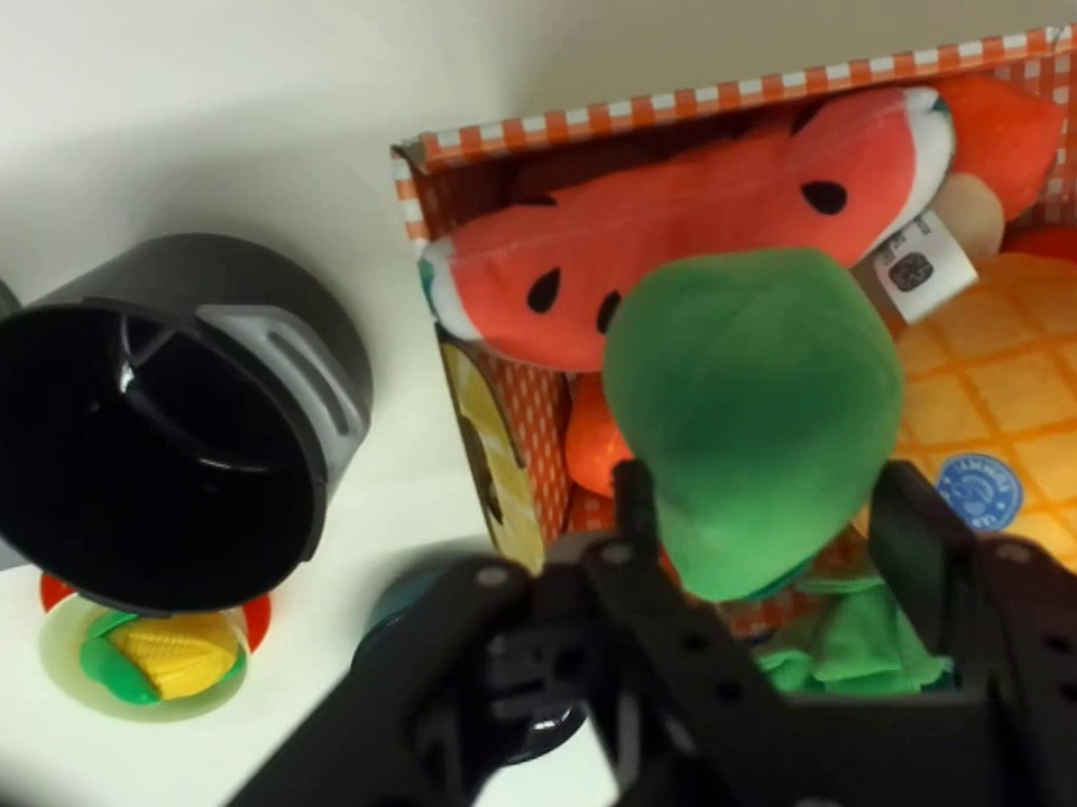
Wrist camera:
Q1. How wide is the green plushy seen at (752,362), so I know how far to open the claw? Tell me briefly.
A1. roughly 0.054 m

Q2. How far does the camera sit from the green plushy seen at (752,362)? Tell me briefly.
A2. Its depth is about 0.153 m.

